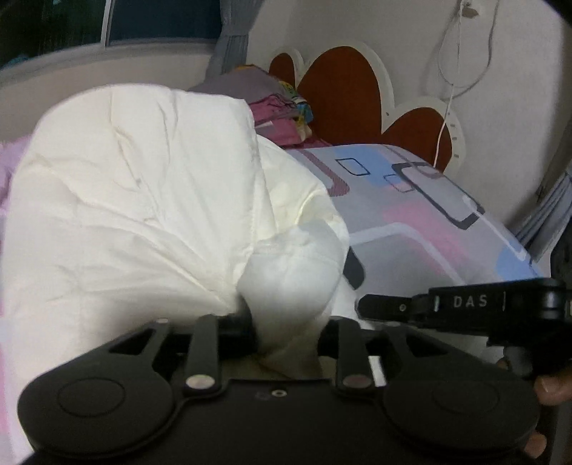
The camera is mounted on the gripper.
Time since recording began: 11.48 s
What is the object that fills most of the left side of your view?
It is a puffy white piece of fabric that looks like a quilted garment.
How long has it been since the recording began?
11.48 s
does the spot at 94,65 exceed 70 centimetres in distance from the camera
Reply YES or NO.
YES
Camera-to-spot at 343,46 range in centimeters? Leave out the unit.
101.1
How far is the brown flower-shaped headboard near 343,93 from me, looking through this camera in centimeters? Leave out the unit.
110.1
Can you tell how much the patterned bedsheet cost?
No, the photo doesn't show its price.
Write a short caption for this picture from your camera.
Puffy white fabric held above a bed
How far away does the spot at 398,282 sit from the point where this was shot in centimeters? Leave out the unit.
27.2
